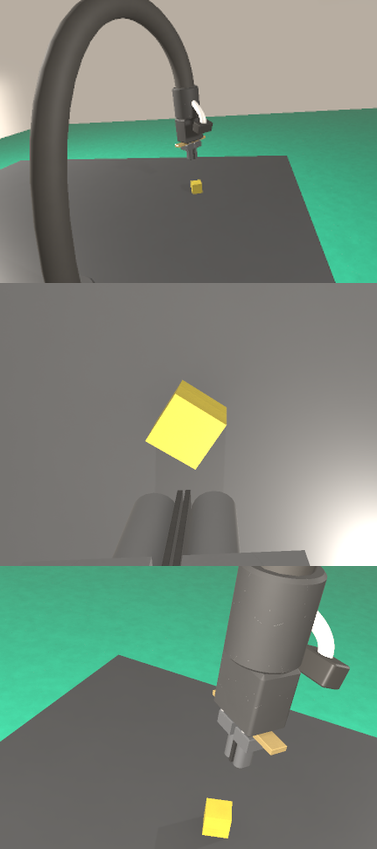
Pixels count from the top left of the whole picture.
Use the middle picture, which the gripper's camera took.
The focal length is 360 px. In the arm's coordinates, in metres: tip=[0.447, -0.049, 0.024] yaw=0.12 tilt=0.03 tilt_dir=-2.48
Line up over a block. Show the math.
Block: pixel (188, 425)
Spot straight below the gripper: (203, 424)
Offset right in the image: about -0.007 m
Offset up in the image: about 0.000 m
Image right, in the arm's axes = (cos(yaw), sin(yaw)) = (cos(0.12), sin(0.12)) = (0.993, 0.120)
Image up, in the arm's axes = (-sin(yaw), cos(yaw)) = (-0.120, 0.993)
Move = offset right * image right + offset up * image up = -0.007 * (0.993, 0.120) + 0.000 * (-0.120, 0.993) = (-0.007, -0.001) m
New position = tip + move = (0.447, -0.049) + (-0.007, -0.001) = (0.440, -0.050) m
Distance to move = sqrt((-0.007)^2 + (-0.001)^2) = 0.007 m
Lined up to begin with (within 0.02 m)? 0.007 < 0.02, so yes
